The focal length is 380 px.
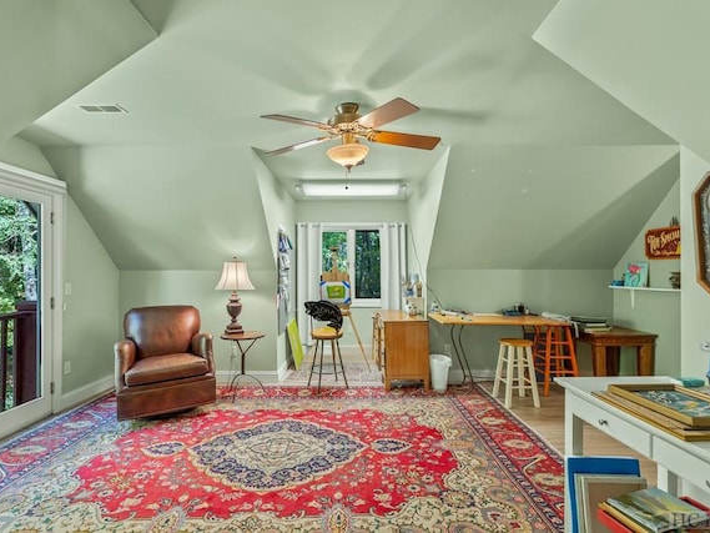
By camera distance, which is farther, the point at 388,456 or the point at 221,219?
the point at 221,219

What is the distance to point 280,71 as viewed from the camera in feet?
7.20

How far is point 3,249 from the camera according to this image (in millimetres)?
3123

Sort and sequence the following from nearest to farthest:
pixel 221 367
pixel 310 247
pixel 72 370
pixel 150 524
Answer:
pixel 150 524 < pixel 72 370 < pixel 221 367 < pixel 310 247

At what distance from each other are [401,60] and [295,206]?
12.7 feet

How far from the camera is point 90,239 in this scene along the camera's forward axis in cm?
405

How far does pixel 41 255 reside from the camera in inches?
135

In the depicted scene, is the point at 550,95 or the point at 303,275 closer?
the point at 550,95

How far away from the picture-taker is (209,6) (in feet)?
5.38

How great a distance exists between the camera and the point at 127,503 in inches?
82.4

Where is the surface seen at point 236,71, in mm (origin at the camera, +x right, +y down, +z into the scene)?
(-680, -1115, 2183)

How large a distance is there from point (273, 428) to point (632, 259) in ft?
13.4

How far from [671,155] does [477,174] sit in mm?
1688

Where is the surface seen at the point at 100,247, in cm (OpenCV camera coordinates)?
(-282, -21, 420)

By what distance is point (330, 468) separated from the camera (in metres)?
2.45

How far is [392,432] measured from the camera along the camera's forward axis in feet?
9.83

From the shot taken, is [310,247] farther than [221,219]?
Yes

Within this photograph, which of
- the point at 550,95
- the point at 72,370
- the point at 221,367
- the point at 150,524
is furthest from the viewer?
the point at 221,367

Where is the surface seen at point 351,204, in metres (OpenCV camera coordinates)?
(-0.06, -0.97, 5.92)

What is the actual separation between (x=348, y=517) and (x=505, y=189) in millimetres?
3054

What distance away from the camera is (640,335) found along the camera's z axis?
12.5ft

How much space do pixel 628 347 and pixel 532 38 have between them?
11.9 feet

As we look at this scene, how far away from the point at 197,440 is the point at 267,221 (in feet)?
7.10
